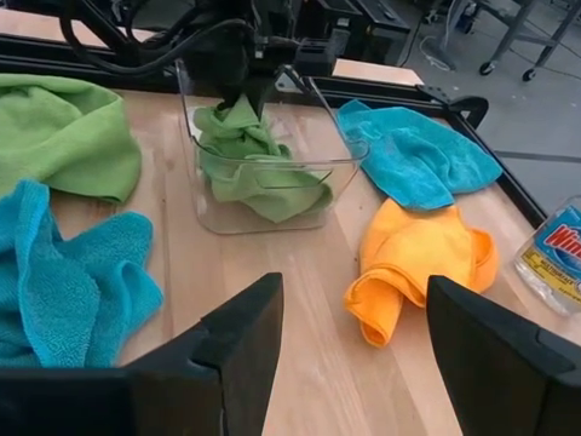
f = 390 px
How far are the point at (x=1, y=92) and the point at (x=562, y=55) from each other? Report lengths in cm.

497.4 cm.

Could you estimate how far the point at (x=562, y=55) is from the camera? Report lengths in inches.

154.2 in.

